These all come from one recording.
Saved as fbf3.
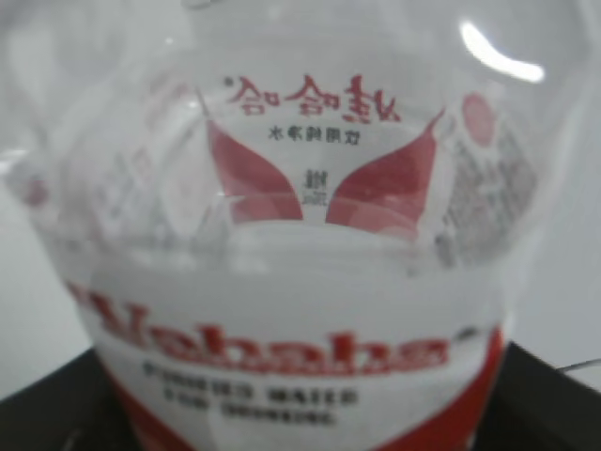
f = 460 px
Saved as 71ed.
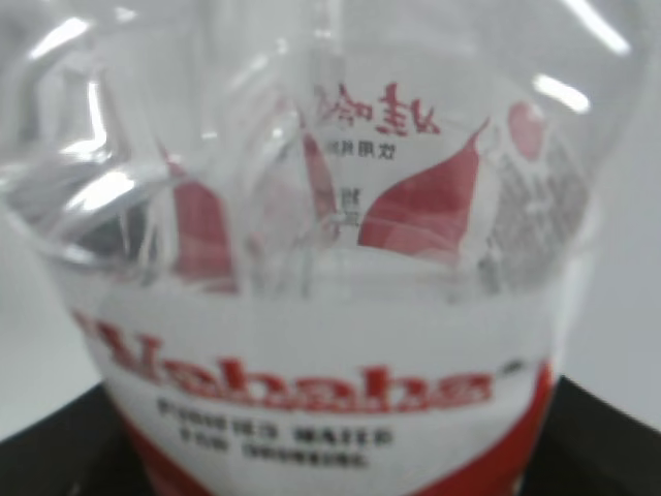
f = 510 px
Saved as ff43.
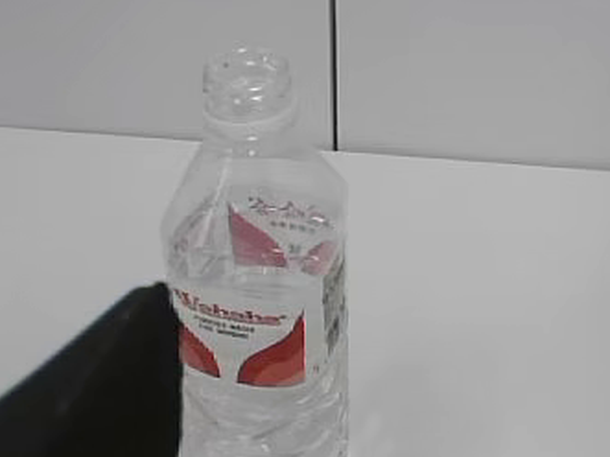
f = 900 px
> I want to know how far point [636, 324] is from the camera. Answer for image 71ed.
33.6 cm
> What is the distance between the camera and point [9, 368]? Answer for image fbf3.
28.2 cm
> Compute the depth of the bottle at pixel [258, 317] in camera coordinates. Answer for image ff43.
31.8 cm
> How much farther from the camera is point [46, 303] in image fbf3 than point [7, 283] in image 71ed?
4.8 cm
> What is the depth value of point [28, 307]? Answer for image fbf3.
31.2 cm
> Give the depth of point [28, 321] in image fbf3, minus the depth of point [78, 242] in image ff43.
-26.1 cm
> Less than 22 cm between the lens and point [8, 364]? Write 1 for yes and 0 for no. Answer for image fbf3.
0
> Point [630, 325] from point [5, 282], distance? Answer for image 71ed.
38.0 cm
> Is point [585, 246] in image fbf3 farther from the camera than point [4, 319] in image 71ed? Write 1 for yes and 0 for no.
1
